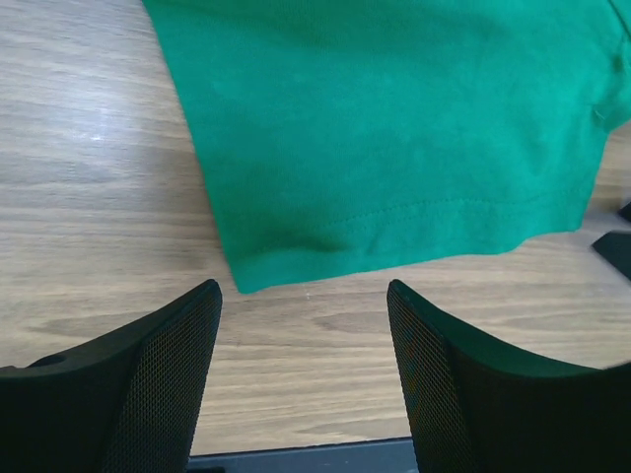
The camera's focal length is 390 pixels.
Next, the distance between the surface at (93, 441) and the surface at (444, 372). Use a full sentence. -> Going straight from the surface at (93, 441) to the surface at (444, 372) covers 7.0 cm.
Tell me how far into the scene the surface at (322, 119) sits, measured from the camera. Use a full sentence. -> The camera depth at the surface at (322, 119) is 13.7 cm.
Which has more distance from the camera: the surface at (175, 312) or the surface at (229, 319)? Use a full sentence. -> Comparing how far the surface at (229, 319) and the surface at (175, 312) are from the camera, the farther is the surface at (229, 319).
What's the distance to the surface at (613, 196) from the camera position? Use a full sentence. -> In this image, the depth of the surface at (613, 196) is roughly 18.8 cm.
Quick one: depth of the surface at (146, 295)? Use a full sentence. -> The camera's distance to the surface at (146, 295) comes out to 16.3 cm.
